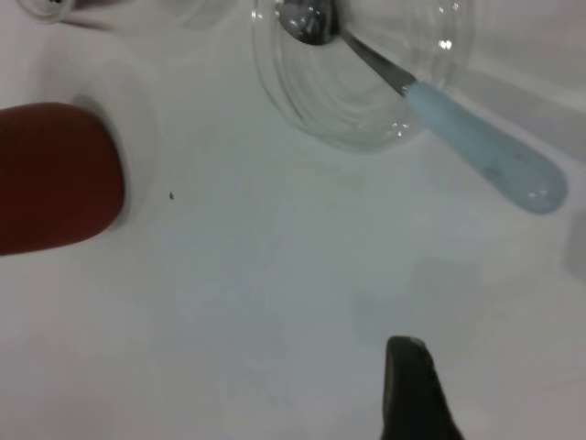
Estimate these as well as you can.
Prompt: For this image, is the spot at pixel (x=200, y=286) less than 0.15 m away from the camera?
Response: no

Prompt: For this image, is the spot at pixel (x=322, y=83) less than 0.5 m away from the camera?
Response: yes

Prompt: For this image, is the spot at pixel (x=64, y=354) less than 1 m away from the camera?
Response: yes

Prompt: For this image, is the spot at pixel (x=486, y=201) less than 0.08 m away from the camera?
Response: no

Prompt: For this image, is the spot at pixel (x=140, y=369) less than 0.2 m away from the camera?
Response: no

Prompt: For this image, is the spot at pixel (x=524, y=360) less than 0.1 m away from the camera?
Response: no

